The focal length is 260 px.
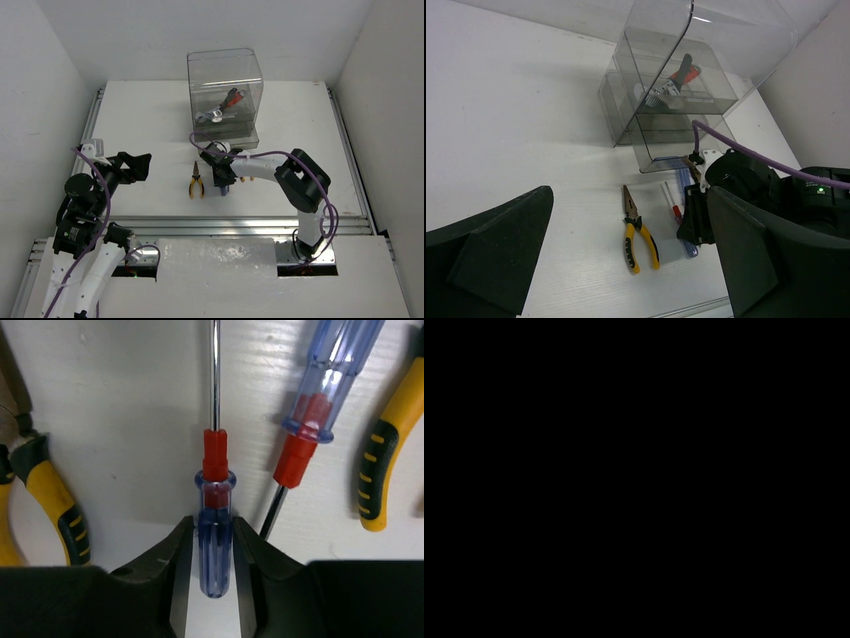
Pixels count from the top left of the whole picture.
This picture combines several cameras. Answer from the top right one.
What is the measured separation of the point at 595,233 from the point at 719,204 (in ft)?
1.124

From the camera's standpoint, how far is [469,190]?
1.279ft

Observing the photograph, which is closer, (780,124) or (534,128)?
(534,128)

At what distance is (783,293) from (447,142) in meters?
0.493

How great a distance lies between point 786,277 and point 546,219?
0.117m

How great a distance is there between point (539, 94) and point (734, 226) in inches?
20.58

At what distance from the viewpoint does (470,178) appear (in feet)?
1.311

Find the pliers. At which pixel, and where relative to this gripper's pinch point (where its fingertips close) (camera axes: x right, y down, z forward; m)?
[633, 217], offset (-0.005, 0.083, 0.319)

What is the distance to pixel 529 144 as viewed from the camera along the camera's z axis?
1.544ft

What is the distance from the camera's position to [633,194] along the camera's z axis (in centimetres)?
50.6

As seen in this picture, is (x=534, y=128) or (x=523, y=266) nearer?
(x=523, y=266)

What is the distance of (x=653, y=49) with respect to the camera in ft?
1.328

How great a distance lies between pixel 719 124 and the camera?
65.2 centimetres

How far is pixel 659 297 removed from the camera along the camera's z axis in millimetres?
422

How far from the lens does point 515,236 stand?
4.18 inches

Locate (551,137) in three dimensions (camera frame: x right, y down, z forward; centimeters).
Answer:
(-16.9, -4.8, 49.6)

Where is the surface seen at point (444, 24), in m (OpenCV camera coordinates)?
(-0.405, -0.287, 0.531)

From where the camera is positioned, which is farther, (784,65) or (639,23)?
(784,65)
